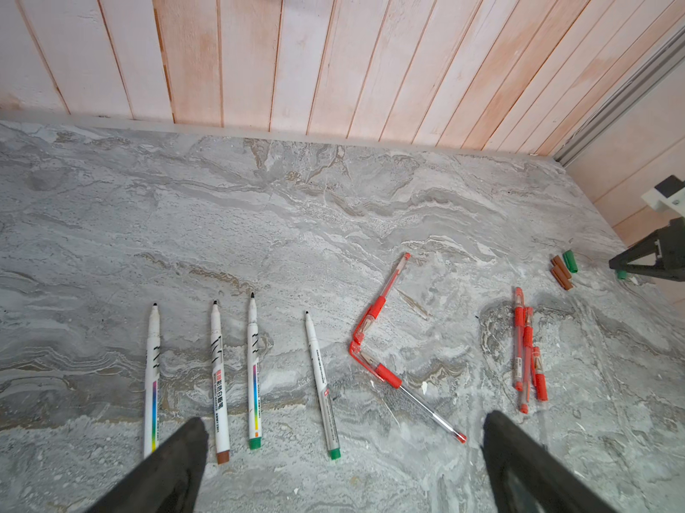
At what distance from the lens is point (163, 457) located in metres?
0.074

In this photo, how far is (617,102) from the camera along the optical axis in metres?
0.662

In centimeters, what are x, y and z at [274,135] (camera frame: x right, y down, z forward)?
(-10.9, -17.9, 46.3)

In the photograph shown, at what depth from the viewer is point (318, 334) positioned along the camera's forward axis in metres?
0.310

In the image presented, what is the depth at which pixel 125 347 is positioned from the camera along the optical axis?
0.252 meters

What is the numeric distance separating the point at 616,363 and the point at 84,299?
0.679 meters

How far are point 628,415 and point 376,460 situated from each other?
1.241 ft

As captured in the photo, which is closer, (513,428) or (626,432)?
(513,428)

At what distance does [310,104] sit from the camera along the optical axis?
474 mm

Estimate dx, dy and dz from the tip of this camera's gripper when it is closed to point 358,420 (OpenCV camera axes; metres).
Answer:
(0.015, 0.097, 0.185)

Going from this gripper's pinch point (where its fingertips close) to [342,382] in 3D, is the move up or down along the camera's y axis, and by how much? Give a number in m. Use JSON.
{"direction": "down", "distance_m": 0.068}

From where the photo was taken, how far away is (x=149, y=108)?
0.406 metres

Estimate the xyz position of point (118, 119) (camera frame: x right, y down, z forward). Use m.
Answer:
(-0.305, -0.175, 0.399)

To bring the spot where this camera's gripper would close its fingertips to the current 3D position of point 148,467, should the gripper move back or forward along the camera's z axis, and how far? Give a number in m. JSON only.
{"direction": "back", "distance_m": 0.022}

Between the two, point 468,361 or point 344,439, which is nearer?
point 344,439

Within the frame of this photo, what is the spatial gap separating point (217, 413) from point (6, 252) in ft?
0.782

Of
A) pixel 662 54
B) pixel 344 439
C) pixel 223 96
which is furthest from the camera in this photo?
pixel 662 54

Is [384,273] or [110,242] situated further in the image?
[384,273]

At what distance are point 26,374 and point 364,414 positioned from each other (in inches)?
11.06

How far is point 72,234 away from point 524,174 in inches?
30.47

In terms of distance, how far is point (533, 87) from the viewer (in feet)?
1.914

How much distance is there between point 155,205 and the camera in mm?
331

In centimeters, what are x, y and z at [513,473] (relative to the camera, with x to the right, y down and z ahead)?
(4.6, 5.5, 7.6)

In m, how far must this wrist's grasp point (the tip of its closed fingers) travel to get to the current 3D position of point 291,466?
0.195

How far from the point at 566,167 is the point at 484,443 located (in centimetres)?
91.7

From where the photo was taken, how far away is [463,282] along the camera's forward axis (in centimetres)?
41.6

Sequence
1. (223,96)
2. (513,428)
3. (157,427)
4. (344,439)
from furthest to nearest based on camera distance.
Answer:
(223,96) → (344,439) → (157,427) → (513,428)
